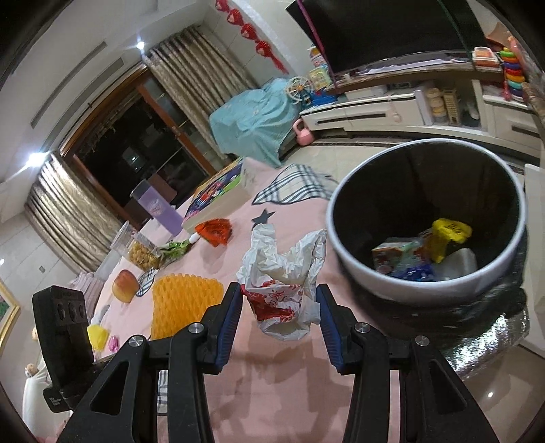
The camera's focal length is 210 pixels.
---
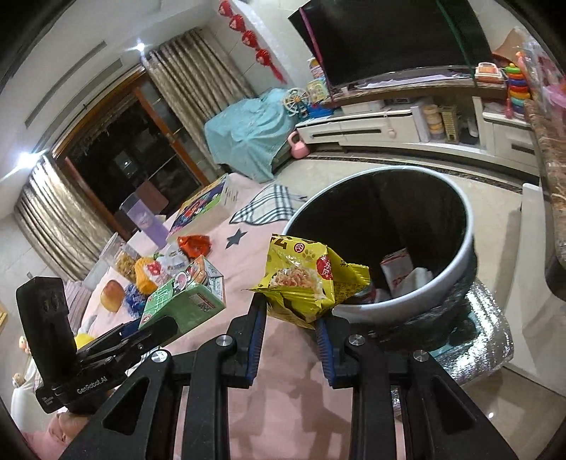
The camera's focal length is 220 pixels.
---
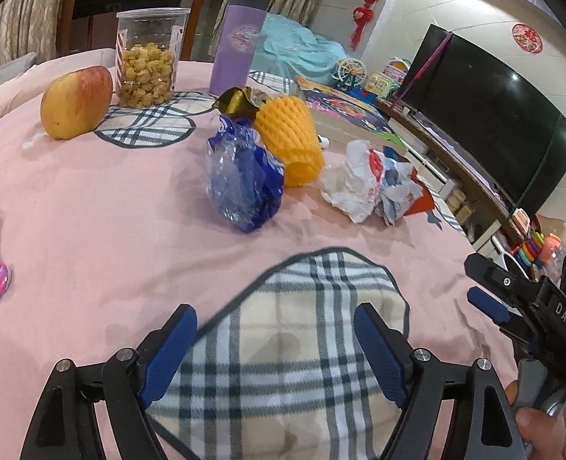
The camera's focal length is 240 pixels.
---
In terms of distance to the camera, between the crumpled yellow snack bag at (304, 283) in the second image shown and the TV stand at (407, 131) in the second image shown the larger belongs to the TV stand.
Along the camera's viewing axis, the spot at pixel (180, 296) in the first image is 16.6 cm out.
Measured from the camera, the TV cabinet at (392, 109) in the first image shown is 93.2 cm away.
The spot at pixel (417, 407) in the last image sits 4.5 cm from the camera.
